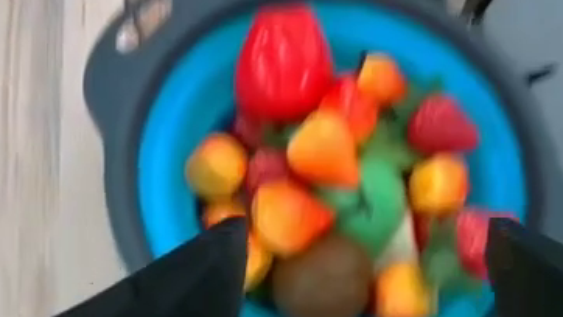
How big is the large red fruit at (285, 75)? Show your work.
True size ≈ 5.8 cm
Endpoints: (285, 3), (285, 121)
Apparent size = 121 − 3 = 118 px
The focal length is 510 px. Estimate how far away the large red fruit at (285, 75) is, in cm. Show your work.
Depth = focal length × true size ÷ apparent size = 510 × 5.8 ÷ 118 = 25.1 cm
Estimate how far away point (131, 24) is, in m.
0.231
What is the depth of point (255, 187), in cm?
23.9
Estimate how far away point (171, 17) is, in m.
0.234
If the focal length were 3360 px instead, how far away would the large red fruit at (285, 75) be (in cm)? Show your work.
Depth = focal length × true size ÷ apparent size = 3360 × 5.8 ÷ 118 = 165.2 cm
